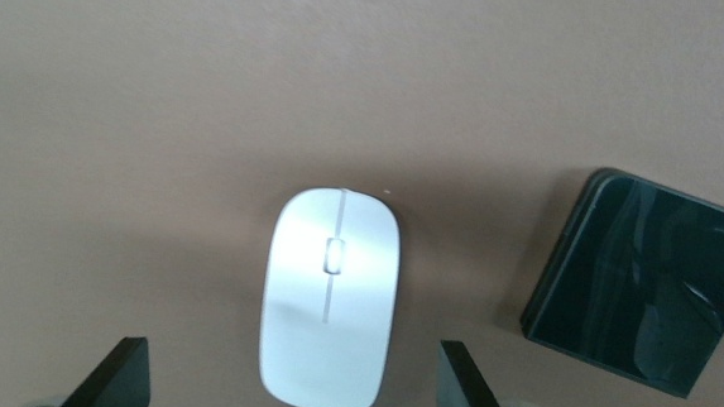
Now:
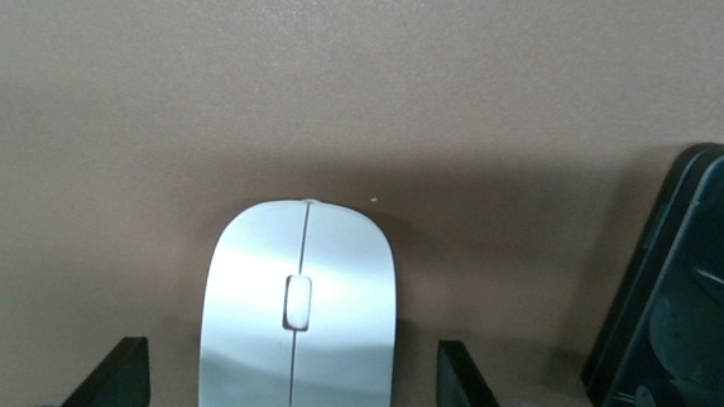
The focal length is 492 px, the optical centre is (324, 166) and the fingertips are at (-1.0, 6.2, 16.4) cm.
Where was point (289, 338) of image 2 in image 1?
[327, 280]
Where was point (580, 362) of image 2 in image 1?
[520, 310]
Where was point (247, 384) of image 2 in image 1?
[296, 315]
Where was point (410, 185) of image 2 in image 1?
[412, 183]
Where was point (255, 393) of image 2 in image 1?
[301, 321]
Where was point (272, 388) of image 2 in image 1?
[313, 317]
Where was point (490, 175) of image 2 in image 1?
[467, 179]
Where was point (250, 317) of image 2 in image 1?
[301, 268]
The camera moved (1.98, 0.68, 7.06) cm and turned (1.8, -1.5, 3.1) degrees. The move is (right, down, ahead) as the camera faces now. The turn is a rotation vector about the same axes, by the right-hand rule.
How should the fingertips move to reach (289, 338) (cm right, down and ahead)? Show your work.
Match in image 1: (327, 280)
Lens distortion: small
With the camera's turn undone = (327, 280) rotated by (-1.8, 1.5, -3.1) degrees = (347, 296)
Disparity in x = 347 − 289 = 58 px
Pixels from centre = 347 − 324 = 23 px
Depth = (focal length × move right − pixels from centre × move ahead) / disparity = (492 × 1.98 − 23 × 7.06) / 58 = (974.16 − 162.38) / 58 = 811.78 / 58 = 14.0 cm
Right of the camera = (x − centre x) × depth / focal length = (289 − 324) × 14.0 / 492 = -1.0 cm
Down from the camera = (y − centre y) × depth / focal length = (338 − 166) × 14.0 / 492 = 4.9 cm
From the fingertips = (right, down, depth) − fingertips = (-1.0, 4.9, 14.0) − (-1.0, 6.2, 16.4) = (0.0, -1.3, -2.4) cm
Between the fingers? maybe
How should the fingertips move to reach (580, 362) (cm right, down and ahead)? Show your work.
Match in image 1: (520, 310)
Lens distortion: small
With the camera's turn undone = (520, 310) rotated by (-1.8, 1.5, -3.1) degrees = (545, 317)
Disparity in y = 317 − 362 = -45 px
Pixels from centre = 317 − 166 = 151 px
Depth = (focal length × move down − pixels from centre × move ahead) / disparity = (492 × 0.68 − 151 × 7.06) / (-45) = (334.56 − 1066.06) / (-45) = -731.5 / (-45) = 16.3 cm
Right of the camera ≈ 8.6 cm
Down from the camera ≈ 6.6 cm
From the fingertips = (right, down, depth) − fingertips = (8.6, 6.6, 16.3) − (-1.0, 6.2, 16.4) = (9.6, 0.4, -0.1) cm
Between the fingers? no
